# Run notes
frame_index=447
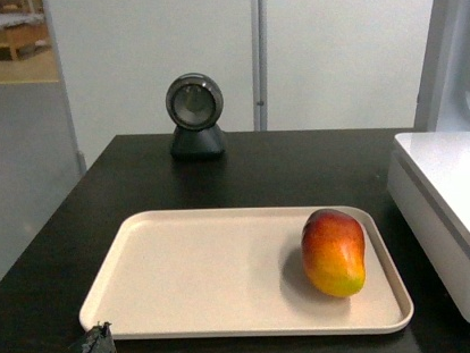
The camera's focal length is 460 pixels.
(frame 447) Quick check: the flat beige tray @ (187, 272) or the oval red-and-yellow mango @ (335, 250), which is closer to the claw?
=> the oval red-and-yellow mango
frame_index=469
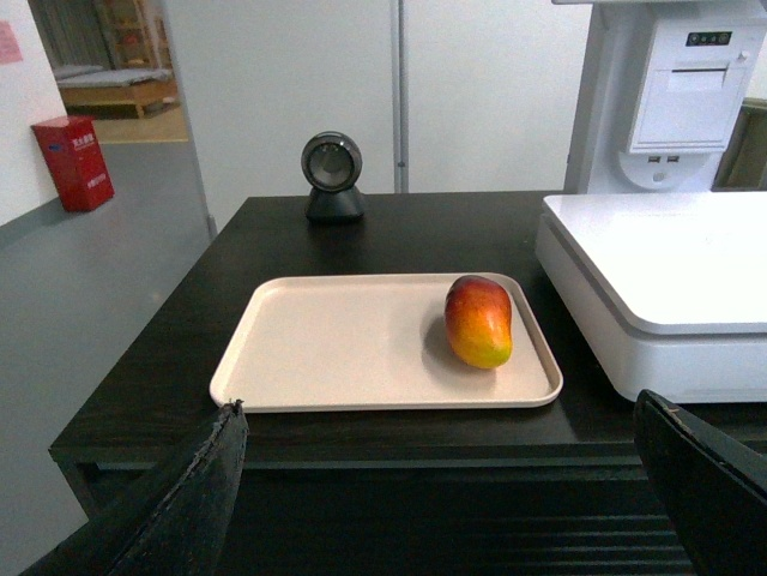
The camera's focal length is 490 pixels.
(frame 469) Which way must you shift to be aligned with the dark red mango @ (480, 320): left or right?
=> right
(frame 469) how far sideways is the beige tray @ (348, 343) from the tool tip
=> 52 mm left
